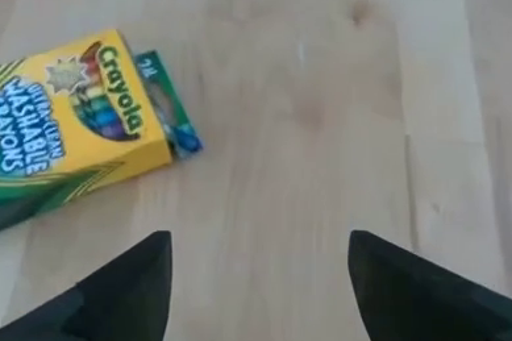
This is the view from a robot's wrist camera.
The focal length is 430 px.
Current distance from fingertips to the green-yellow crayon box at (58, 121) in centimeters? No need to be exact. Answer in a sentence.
Right now, the green-yellow crayon box is 13 cm from the gripper tips.
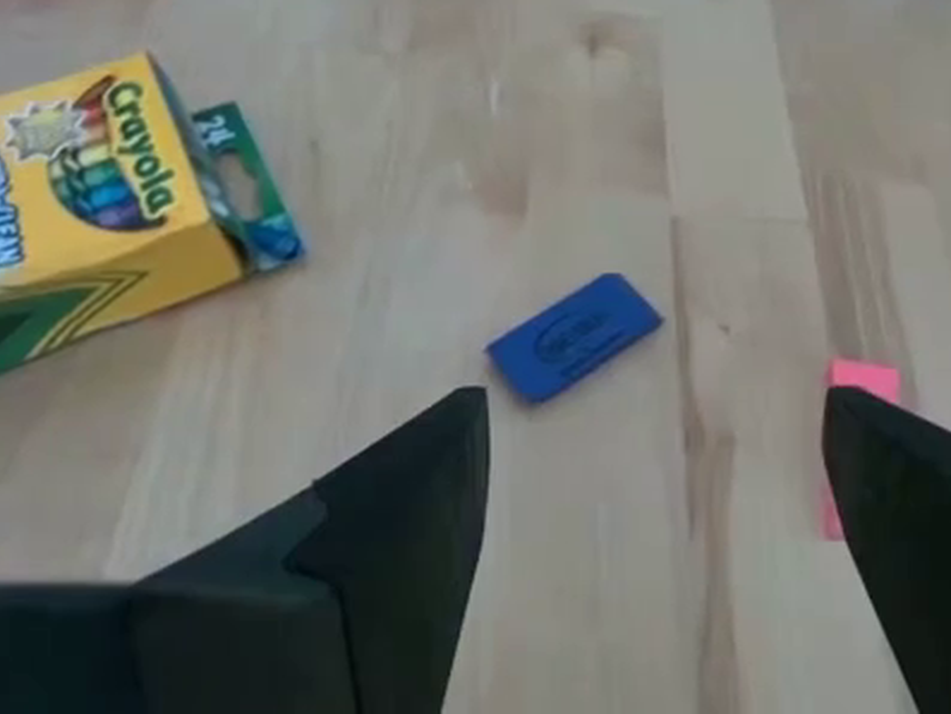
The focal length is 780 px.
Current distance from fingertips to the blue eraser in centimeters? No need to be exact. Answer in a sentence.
Right now, the blue eraser is 11 cm from the gripper tips.
